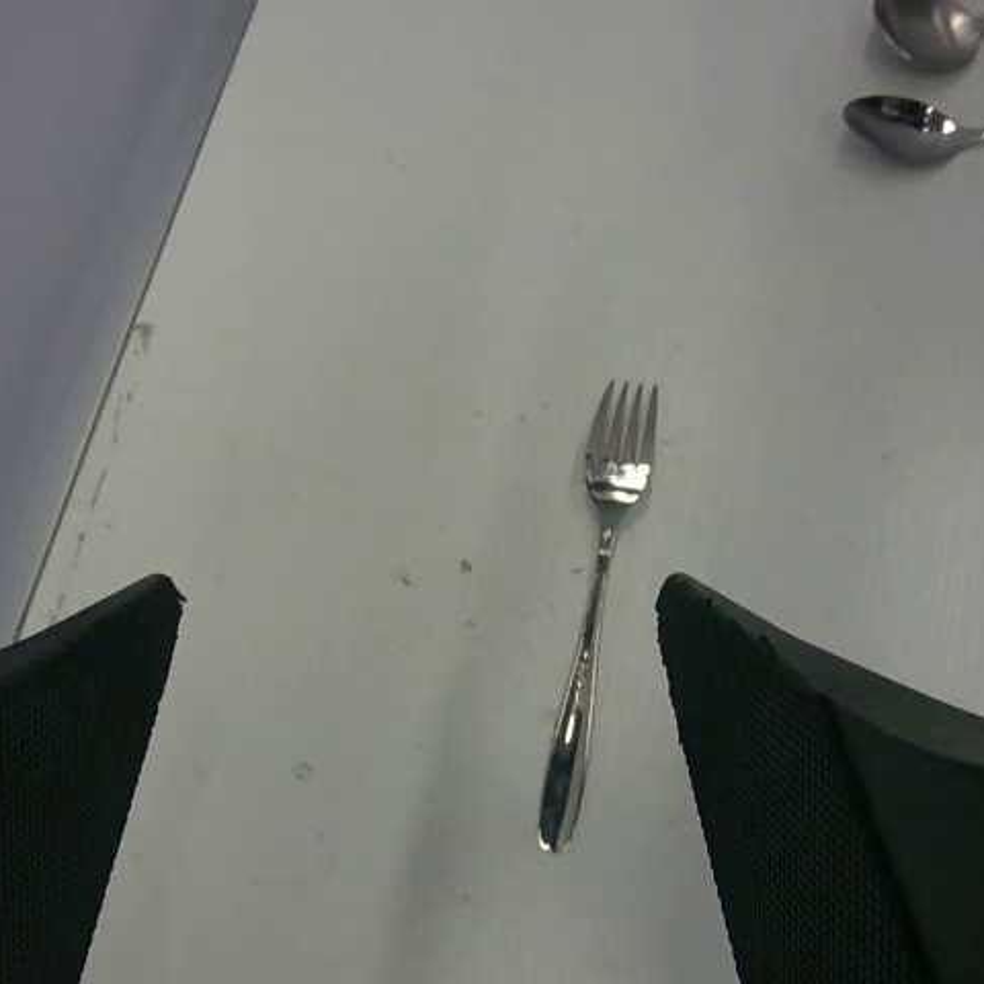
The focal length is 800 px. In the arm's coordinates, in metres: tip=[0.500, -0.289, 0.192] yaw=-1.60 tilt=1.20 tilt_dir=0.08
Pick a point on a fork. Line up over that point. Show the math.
Fork: at (624, 435)
Going straight down, the gripper lands at: (542, 711)
Error right in the image ~ 0.039 m
Error up in the image ~ 0.112 m
Image right, in the arm's axes = (cos(yaw), sin(yaw)) = (cos(-1.60), sin(-1.60)) = (-0.029, -1.000)
Image up, in the arm's axes = (-sin(yaw), cos(yaw)) = (1.000, -0.029)
Move = error right * image right + error up * image up = 0.039 * (-0.029, -1.000) + 0.112 * (1.000, -0.029) = (0.111, -0.042) m
Target = tip + move = (0.500, -0.289) + (0.111, -0.042) = (0.611, -0.331) m
Length of the move = sqrt(0.111**2 + (-0.042)**2) = 0.119 m
Lined up before moving (within 0.02 m)? 0.119 >= 0.02, so no
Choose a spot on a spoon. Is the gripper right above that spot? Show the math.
Spoon: at (937, 35)
Going straight down, the gripper lands at: (542, 711)
Error right in the image ~ 0.182 m
Error up in the image ~ 0.271 m
Image right, in the arm's axes = (cos(yaw), sin(yaw)) = (cos(-1.60), sin(-1.60)) = (-0.029, -1.000)
Image up, in the arm's axes = (-sin(yaw), cos(yaw)) = (1.000, -0.029)
Move = error right * image right + error up * image up = 0.182 * (-0.029, -1.000) + 0.271 * (1.000, -0.029) = (0.266, -0.190) m
Target = tip + move = (0.500, -0.289) + (0.266, -0.190) = (0.766, -0.479) m
Length of the move = sqrt(0.266**2 + (-0.190)**2) = 0.327 m
Lined up (within 0.02 m)? 0.327 >= 0.02, so no
